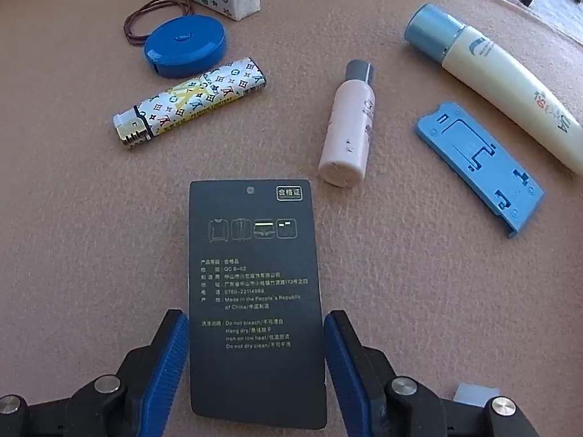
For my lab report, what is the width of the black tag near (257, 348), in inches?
Approximately 1.8in.
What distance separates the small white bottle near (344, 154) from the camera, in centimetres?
Roughly 13.6cm.
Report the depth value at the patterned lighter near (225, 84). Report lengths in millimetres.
Depth: 166mm.
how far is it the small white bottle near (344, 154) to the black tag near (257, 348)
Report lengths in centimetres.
About 8.2cm apart.
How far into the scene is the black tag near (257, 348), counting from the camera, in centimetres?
Around 11.3cm.
